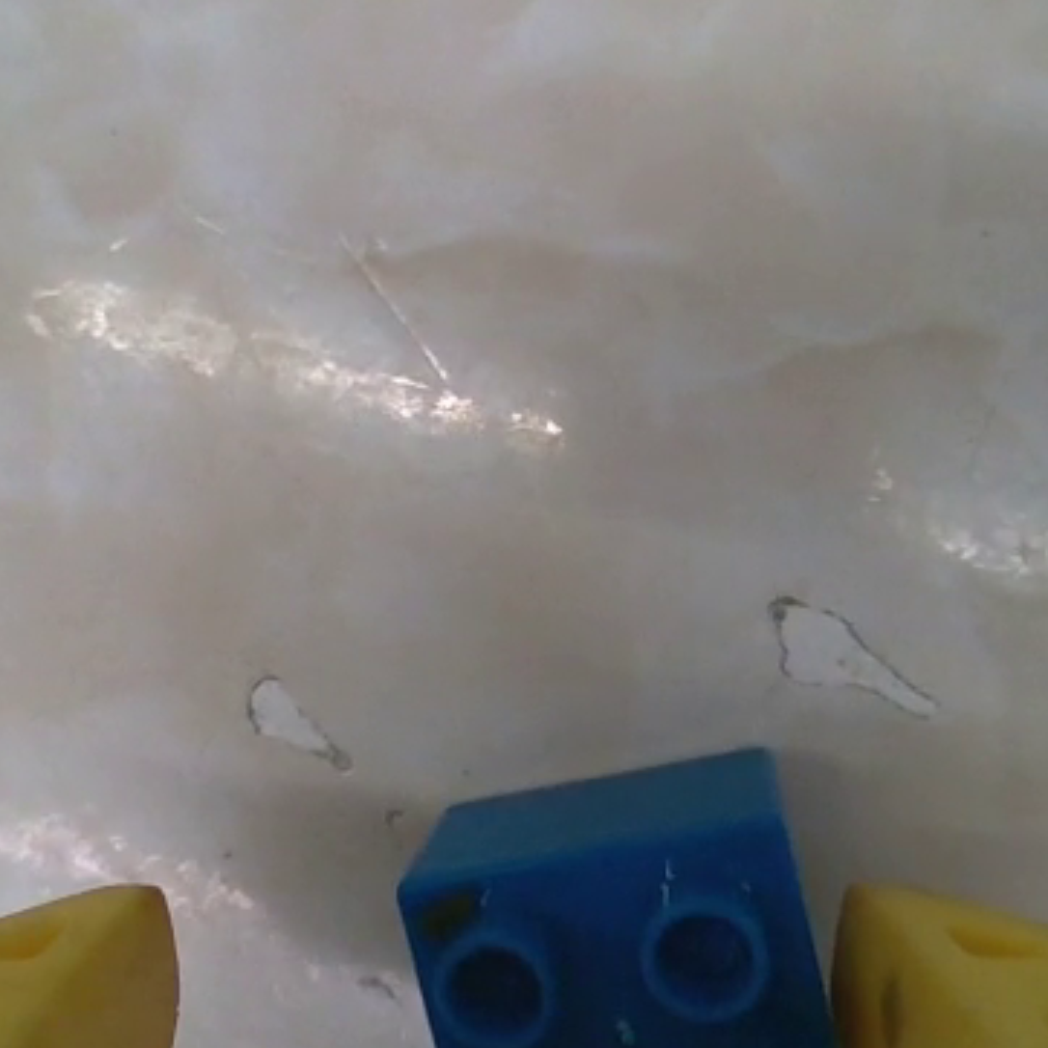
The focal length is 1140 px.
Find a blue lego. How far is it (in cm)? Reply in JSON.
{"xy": [629, 979], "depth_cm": 8.8}
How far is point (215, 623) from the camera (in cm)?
11.3
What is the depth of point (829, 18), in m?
0.098
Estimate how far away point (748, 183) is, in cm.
10.1
